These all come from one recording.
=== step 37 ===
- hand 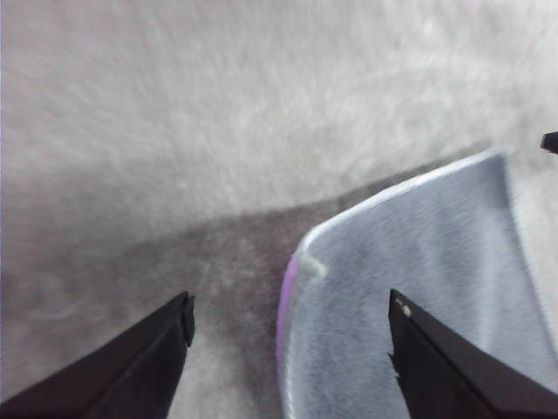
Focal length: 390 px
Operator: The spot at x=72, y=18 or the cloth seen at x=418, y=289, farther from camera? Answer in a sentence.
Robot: The cloth seen at x=418, y=289 is further away.
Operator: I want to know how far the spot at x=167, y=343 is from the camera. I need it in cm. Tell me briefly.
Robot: Around 10.0 cm.
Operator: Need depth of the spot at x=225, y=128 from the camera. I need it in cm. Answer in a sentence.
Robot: Its depth is about 17.1 cm.
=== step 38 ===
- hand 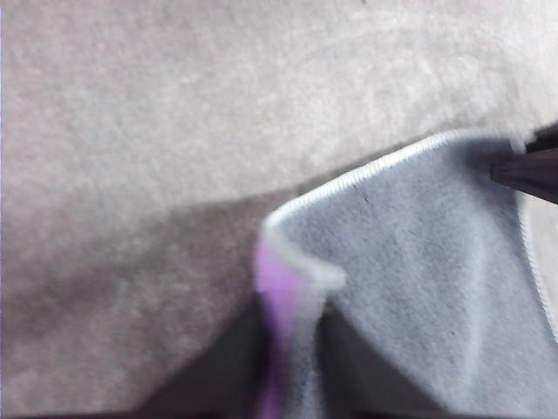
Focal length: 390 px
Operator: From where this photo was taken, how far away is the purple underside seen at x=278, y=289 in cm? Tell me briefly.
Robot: Looks like 12.2 cm.
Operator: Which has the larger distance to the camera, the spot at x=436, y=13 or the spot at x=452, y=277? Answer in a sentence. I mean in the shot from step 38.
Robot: The spot at x=436, y=13, it's more distant.
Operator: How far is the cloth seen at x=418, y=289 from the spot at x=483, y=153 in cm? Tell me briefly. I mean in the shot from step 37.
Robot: Just about 12.0 cm.
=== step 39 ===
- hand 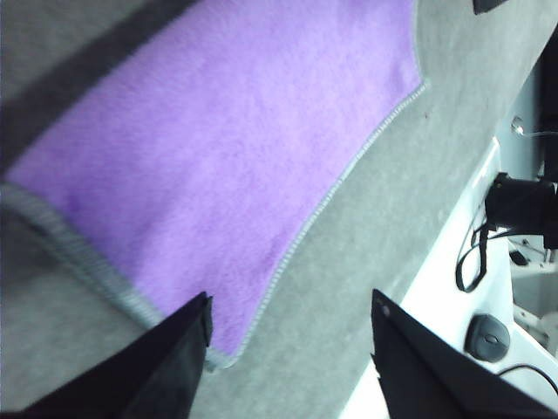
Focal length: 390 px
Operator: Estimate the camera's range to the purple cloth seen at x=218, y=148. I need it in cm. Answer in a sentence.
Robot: It's 16.0 cm away.
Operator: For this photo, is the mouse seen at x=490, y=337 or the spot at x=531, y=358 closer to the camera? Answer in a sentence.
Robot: I'd say the mouse seen at x=490, y=337.
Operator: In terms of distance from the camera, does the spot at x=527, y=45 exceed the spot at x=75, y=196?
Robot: yes
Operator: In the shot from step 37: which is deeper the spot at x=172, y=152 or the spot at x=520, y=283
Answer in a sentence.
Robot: The spot at x=520, y=283 is more distant.
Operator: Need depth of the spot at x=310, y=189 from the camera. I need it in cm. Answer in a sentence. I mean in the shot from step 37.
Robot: The camera is 19.0 cm from the spot at x=310, y=189.
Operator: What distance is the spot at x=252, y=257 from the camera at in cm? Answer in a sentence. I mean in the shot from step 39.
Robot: The spot at x=252, y=257 sits about 18.5 cm away.
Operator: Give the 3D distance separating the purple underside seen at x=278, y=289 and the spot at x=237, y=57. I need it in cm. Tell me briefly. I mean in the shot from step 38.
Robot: approx 9.6 cm
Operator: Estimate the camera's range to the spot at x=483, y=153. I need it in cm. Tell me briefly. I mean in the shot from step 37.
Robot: Somewhere near 27.5 cm.
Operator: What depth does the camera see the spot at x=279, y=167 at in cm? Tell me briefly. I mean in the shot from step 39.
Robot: Depth: 19.2 cm.
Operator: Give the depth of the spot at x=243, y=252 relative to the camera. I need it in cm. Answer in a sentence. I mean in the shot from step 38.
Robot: It's about 14.7 cm away.
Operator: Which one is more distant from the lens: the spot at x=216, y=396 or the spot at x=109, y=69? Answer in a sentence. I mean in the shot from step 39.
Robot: My answer is the spot at x=216, y=396.
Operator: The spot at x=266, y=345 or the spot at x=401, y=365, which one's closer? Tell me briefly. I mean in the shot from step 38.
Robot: The spot at x=266, y=345, it seems.
